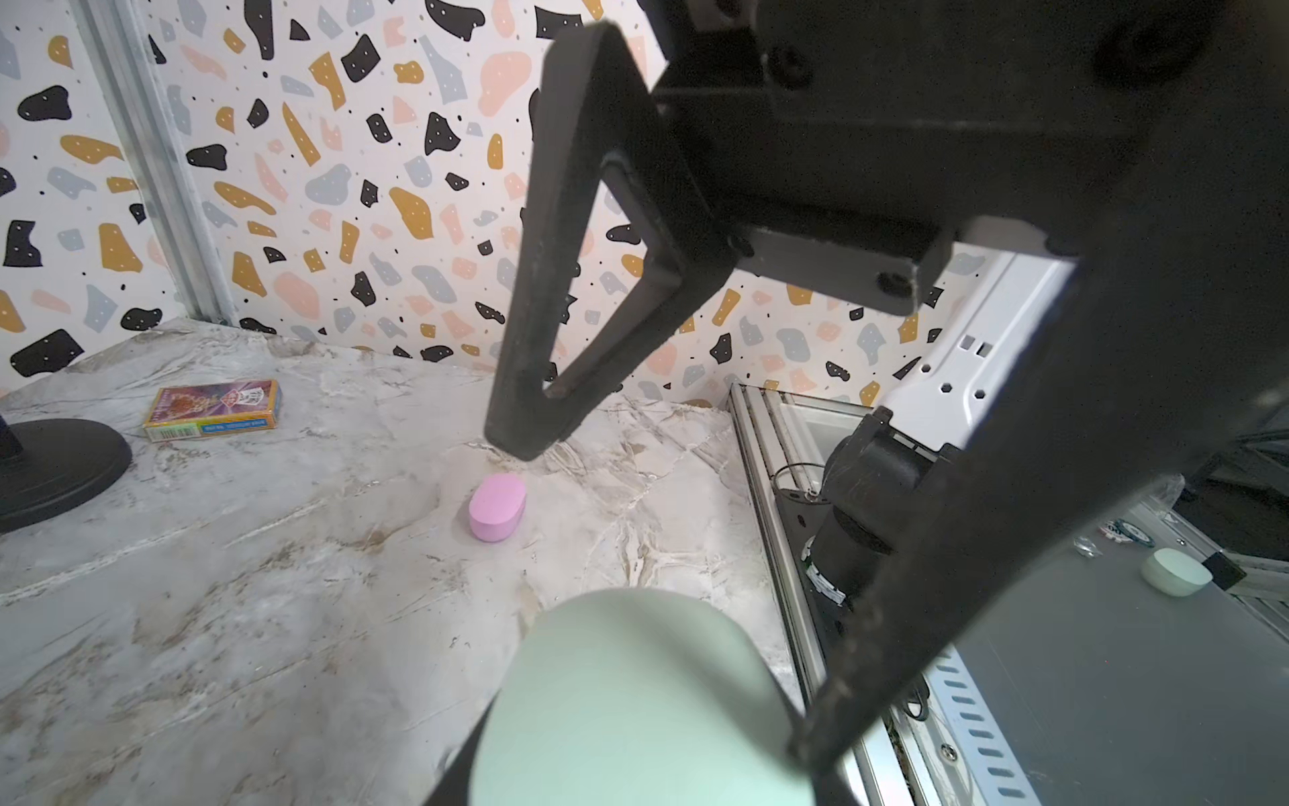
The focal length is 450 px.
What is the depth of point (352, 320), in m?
0.635
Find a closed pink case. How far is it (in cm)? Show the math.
Position in the image: (498, 508)
Opposite edges: (482, 541), (511, 473)
Apparent size = √((511 − 482)² + (541 − 473)²) = 74 px
Real size ≈ 5.9 cm
Depth = focal length × real size / apparent size = 450 × 5.9 / 74 = 35.9 cm
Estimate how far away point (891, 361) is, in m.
0.660
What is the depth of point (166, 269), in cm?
56.2
